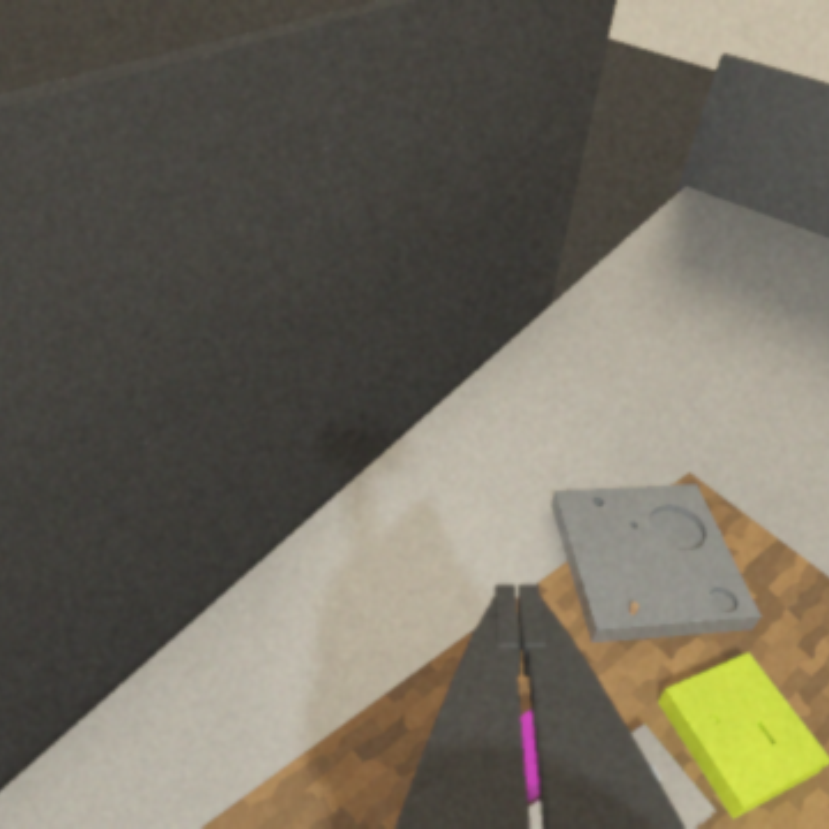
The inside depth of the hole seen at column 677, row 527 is 0.9 cm.
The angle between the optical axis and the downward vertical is 47 degrees.
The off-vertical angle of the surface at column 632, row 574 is 90 degrees.
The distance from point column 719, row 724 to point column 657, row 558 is 14.0 cm.
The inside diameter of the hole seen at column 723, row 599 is 2.3 cm.
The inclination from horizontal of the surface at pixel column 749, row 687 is 0 degrees.
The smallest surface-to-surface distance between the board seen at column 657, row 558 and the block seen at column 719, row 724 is 3.0 cm.
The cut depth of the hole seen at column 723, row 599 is 0.7 cm.
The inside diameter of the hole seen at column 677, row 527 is 5.0 cm.
